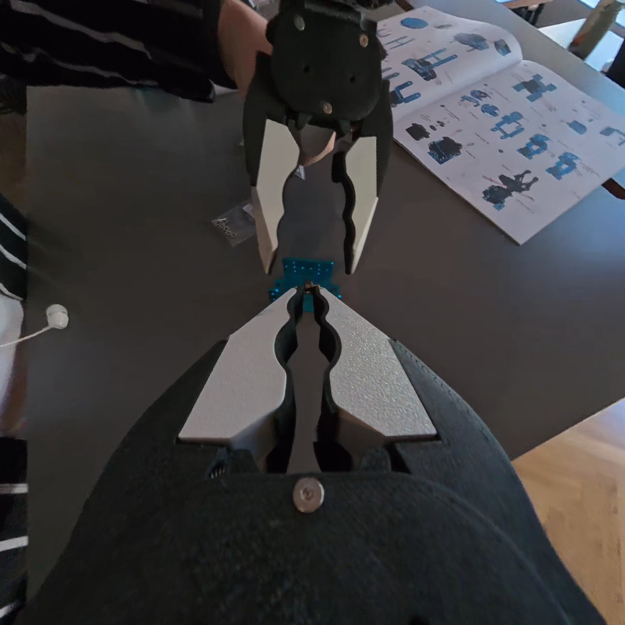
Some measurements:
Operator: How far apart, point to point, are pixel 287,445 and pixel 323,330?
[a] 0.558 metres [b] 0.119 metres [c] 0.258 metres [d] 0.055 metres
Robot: b
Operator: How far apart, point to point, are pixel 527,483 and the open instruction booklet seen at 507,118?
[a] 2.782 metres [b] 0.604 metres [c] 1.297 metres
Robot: c
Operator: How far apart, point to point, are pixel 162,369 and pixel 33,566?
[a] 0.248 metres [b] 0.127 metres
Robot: b
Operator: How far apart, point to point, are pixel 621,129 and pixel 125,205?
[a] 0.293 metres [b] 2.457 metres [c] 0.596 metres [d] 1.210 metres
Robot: c
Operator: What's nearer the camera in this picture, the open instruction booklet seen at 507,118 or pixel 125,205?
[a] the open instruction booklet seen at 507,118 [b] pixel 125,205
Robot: b
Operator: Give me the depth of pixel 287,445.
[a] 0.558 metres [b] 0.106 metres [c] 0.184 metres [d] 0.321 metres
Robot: c
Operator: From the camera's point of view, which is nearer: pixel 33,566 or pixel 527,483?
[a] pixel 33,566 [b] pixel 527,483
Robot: a
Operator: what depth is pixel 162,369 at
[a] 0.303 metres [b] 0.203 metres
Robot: b
